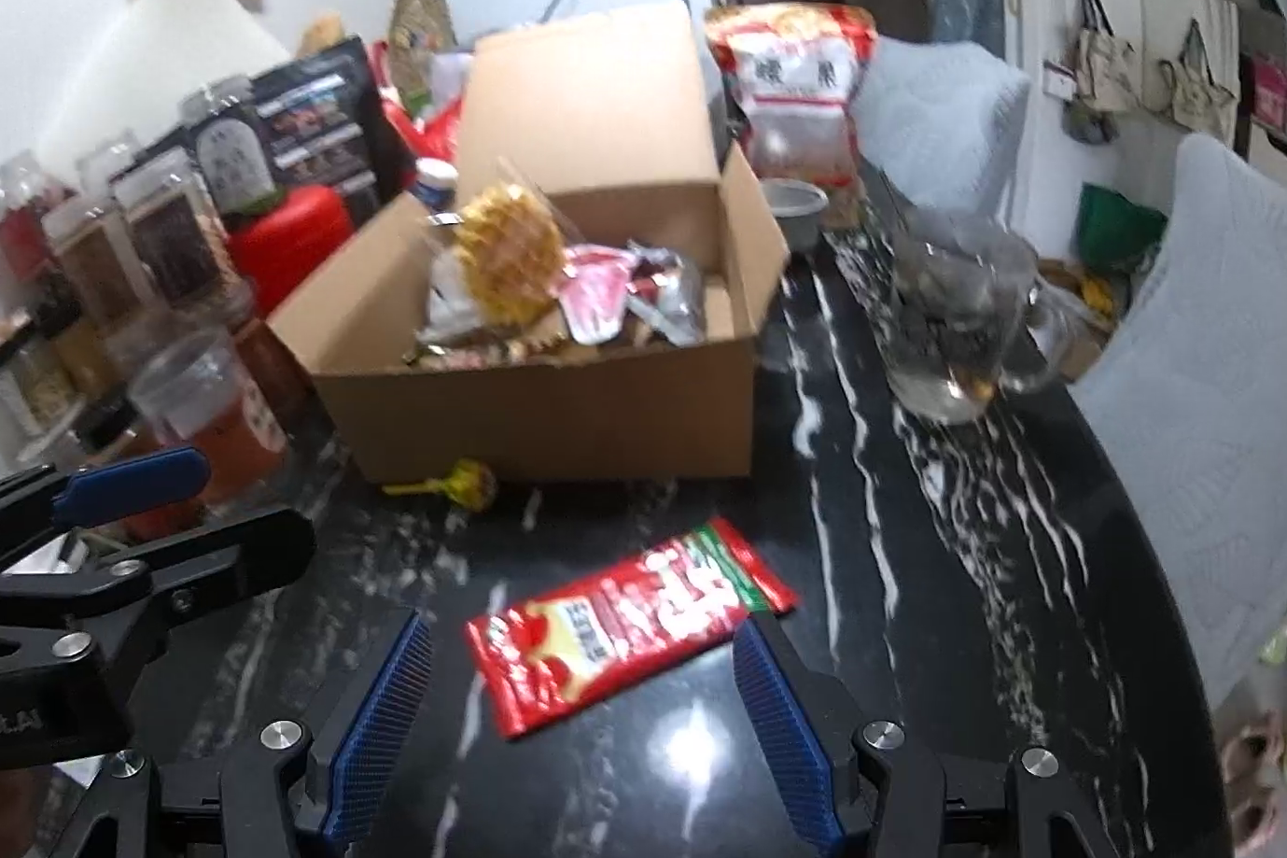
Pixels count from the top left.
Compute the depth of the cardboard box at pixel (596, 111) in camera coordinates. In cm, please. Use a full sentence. The cardboard box at pixel (596, 111) has a depth from the camera of 43.5 centimetres.
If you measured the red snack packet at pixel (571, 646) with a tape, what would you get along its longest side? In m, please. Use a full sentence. Lengthwise, the red snack packet at pixel (571, 646) comes in at around 0.134 metres.
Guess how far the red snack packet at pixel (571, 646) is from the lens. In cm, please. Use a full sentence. The red snack packet at pixel (571, 646) sits 23.6 centimetres from the camera.
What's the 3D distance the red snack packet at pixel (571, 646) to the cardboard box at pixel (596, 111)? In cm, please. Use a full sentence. distance from the red snack packet at pixel (571, 646) to the cardboard box at pixel (596, 111) is roughly 43.4 centimetres
